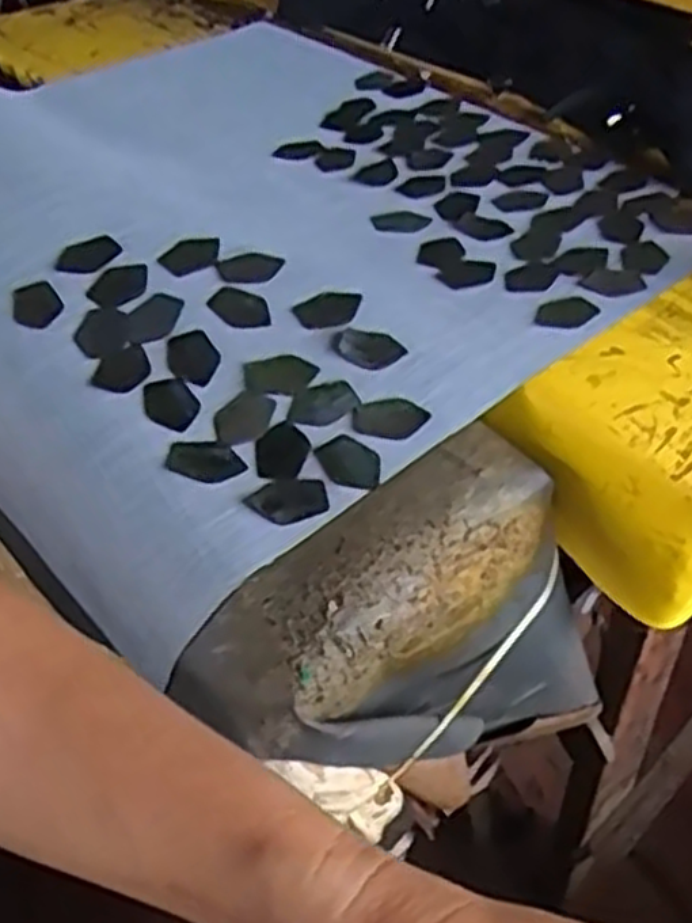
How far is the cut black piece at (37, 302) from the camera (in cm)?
76.8
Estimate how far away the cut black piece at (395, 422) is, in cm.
70.0
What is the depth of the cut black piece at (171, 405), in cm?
71.0
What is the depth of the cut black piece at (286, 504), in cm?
65.3
